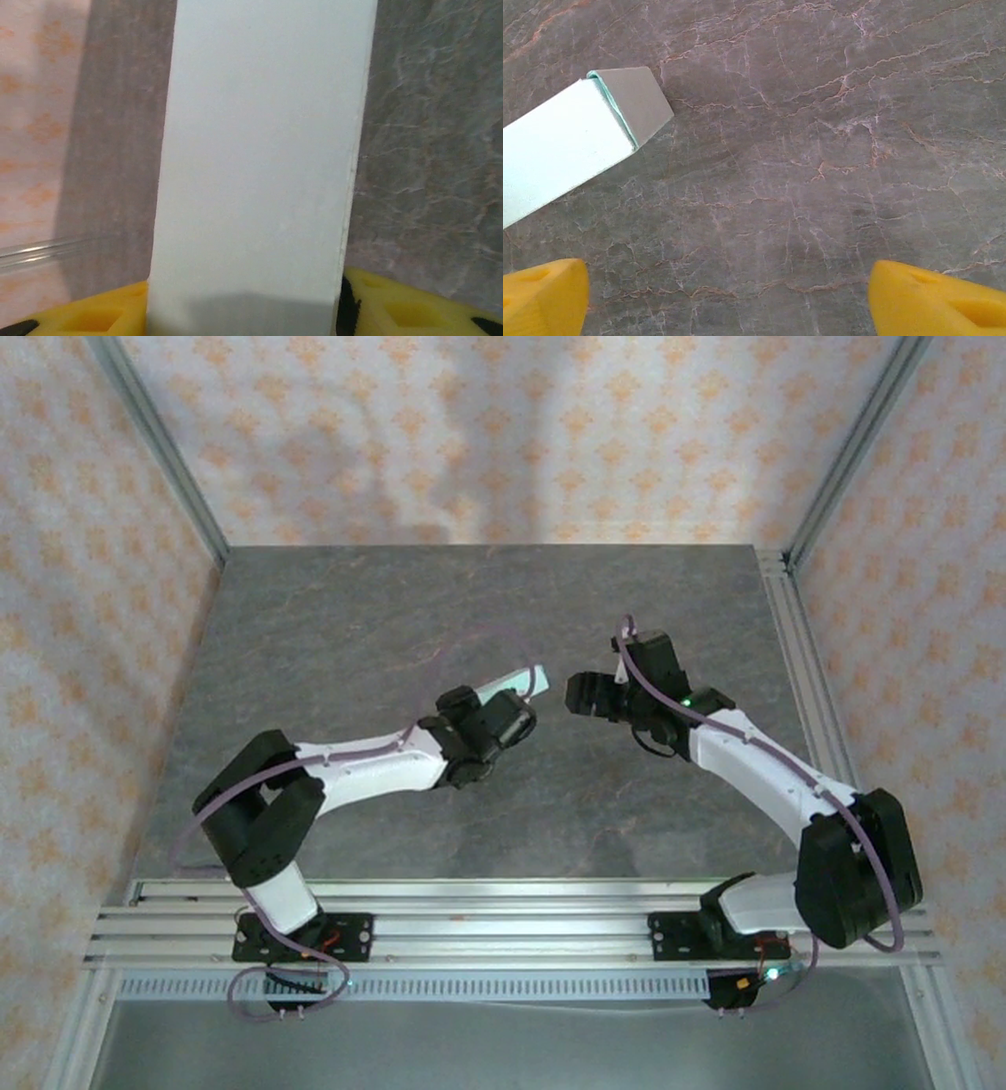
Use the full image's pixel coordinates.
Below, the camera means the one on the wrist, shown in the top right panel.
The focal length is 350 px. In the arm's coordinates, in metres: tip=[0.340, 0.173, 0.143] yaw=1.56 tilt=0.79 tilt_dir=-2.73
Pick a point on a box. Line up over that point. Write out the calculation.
Box: at (529, 161)
Going straight down, the gripper lands at: (810, 253)
Error right in the picture ≈ -0.112 m
Error up in the picture ≈ 0.045 m
Picture right, in the arm's axes = (cos(yaw), sin(yaw)) = (cos(1.56), sin(1.56)) = (0.011, 1.000)
Picture up, in the arm's axes = (-sin(yaw), cos(yaw)) = (-1.000, 0.011)
Move = error right × picture right + error up × picture up = -0.112 × (0.011, 1.000) + 0.045 × (-1.000, 0.011) = (-0.046, -0.112) m
New position = tip + move = (0.340, 0.173) + (-0.046, -0.112) = (0.294, 0.061) m
Length of the move = √((-0.046)² + (-0.112)²) = 0.121 m
Lined up before the move (within 0.02 m)? 0.121 ≥ 0.02, so no
